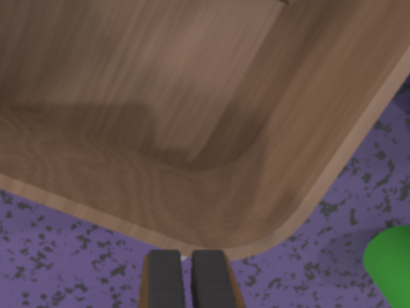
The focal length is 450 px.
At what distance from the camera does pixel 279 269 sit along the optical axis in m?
0.22

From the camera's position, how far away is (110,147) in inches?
6.78

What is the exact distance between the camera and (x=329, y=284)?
23.1 centimetres

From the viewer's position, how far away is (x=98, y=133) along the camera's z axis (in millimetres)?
175

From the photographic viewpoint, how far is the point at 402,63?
0.412ft

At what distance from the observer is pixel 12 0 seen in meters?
0.15
